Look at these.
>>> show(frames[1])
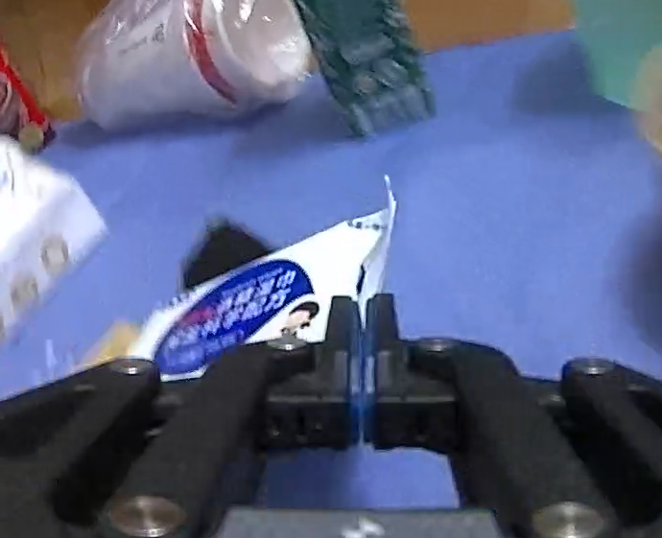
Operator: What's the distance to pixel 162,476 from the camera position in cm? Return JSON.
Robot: {"result_cm": 6.9}
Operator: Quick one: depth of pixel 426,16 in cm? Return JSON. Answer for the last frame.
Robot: {"result_cm": 42.4}
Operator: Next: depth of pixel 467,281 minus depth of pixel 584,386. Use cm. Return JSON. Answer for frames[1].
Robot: {"result_cm": 15.4}
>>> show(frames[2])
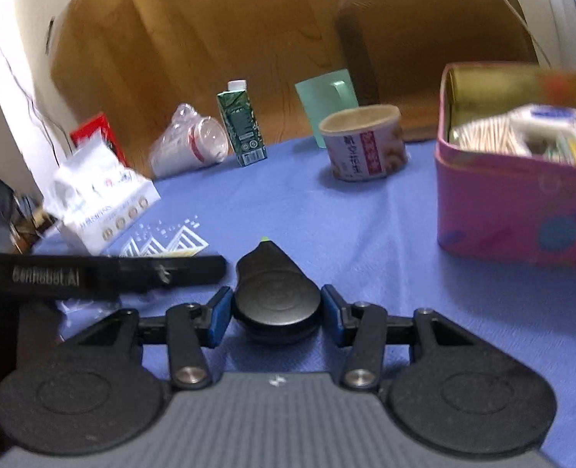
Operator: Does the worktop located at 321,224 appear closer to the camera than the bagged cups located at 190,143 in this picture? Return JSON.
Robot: {"result": true}
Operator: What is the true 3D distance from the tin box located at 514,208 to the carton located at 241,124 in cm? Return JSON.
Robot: {"result_cm": 38.4}
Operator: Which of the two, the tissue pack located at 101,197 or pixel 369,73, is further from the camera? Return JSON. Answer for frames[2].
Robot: {"result": "pixel 369,73"}
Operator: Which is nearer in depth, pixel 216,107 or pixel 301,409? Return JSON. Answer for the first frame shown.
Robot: {"result": "pixel 301,409"}
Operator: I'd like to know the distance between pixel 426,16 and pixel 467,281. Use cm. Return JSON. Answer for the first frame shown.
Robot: {"result_cm": 24.4}
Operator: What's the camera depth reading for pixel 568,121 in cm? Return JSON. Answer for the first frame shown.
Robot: {"result_cm": 28.1}
